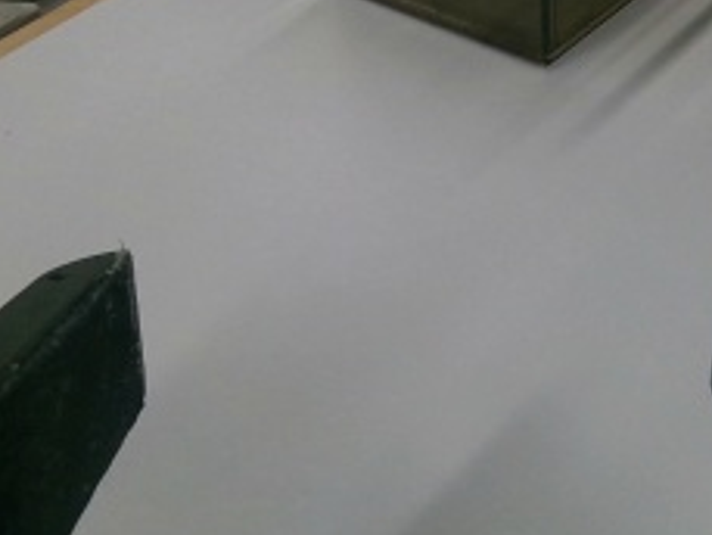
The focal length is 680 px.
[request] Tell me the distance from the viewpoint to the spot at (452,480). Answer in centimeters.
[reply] Approximately 16.4 centimeters.
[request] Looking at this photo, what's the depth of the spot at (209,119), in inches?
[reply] 11.2 inches, roughly.
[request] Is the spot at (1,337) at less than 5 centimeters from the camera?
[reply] no
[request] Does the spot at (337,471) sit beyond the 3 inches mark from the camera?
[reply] yes
